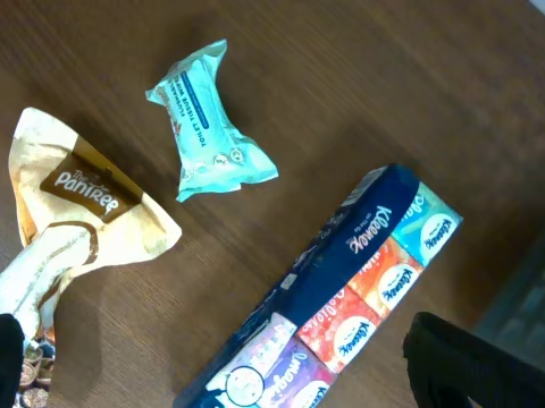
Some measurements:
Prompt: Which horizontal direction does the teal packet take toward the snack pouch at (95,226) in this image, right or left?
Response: left

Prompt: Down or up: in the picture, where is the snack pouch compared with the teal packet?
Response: down

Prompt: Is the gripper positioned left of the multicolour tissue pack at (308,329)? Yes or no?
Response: yes

